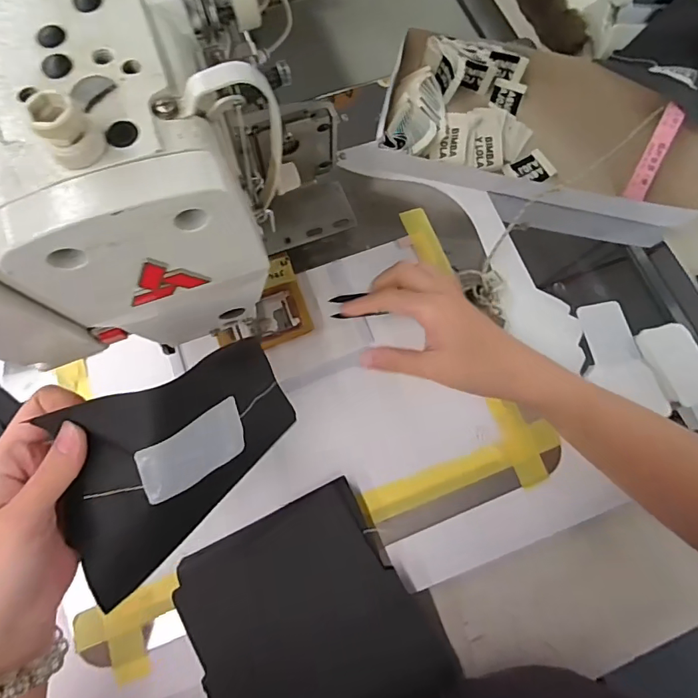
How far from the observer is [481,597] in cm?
40.4

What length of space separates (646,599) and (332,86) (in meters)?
0.544

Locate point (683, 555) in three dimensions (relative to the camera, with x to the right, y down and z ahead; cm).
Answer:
(25.2, 15.1, 38.1)

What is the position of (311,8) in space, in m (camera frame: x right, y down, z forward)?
(-0.043, -0.390, 0.493)

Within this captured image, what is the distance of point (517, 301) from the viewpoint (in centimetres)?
43.9

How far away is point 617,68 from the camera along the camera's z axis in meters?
0.459

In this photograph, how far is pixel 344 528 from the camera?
38.2cm

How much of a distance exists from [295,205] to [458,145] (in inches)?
6.90

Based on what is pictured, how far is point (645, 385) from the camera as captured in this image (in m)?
0.429

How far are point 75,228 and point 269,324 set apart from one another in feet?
0.841

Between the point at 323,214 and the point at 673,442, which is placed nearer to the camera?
the point at 673,442

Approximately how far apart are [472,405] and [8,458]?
32.3 centimetres

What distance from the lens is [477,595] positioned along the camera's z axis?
1.327 ft

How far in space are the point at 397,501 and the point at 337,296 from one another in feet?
0.589

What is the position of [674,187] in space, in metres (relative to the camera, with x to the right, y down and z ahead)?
(0.318, -0.160, 0.449)

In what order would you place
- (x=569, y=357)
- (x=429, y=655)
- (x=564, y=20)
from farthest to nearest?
(x=564, y=20)
(x=569, y=357)
(x=429, y=655)

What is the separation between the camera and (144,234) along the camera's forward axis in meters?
0.185

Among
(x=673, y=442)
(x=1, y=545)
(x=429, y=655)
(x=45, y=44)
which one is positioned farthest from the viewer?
(x=429, y=655)

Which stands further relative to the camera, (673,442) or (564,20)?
(564,20)

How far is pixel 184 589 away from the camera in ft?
1.208

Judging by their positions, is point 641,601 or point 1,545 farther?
point 641,601

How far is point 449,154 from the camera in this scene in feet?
1.470

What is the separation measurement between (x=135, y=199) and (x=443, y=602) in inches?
14.87
